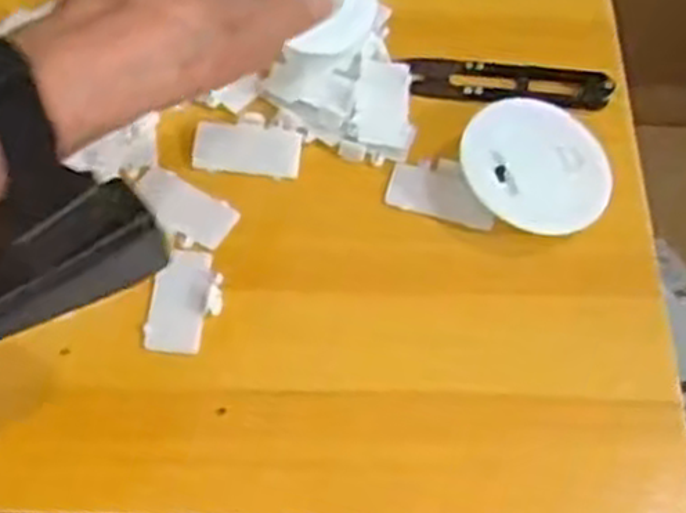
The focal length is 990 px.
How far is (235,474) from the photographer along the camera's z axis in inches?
14.98

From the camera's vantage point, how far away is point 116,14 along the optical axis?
1.021ft

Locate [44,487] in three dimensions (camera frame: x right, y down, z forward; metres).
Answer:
(-0.117, 0.091, 0.374)

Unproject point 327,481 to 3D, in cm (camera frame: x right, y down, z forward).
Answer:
(-0.6, 8.8, 37.9)

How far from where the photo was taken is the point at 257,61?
1.143ft

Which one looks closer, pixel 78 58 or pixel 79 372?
pixel 78 58

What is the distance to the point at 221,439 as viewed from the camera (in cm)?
38.6

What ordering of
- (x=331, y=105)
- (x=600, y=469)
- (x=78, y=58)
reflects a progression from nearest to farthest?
(x=78, y=58)
(x=600, y=469)
(x=331, y=105)

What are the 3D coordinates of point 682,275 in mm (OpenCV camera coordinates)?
(314, 20, 965)

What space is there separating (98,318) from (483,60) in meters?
0.22

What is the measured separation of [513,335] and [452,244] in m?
0.05

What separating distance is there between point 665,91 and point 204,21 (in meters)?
0.94

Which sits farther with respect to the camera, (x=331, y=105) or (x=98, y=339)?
(x=331, y=105)

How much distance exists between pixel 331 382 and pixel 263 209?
87 mm

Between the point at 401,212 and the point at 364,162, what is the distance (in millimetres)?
30

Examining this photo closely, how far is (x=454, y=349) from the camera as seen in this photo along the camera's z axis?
0.41 metres

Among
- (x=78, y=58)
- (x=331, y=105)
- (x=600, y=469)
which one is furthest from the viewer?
(x=331, y=105)

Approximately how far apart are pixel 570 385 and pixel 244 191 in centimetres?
16.1

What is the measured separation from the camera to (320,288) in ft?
1.38

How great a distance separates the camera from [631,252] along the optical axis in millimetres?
443

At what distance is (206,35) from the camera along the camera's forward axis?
0.32m

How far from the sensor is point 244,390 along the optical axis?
0.39 metres
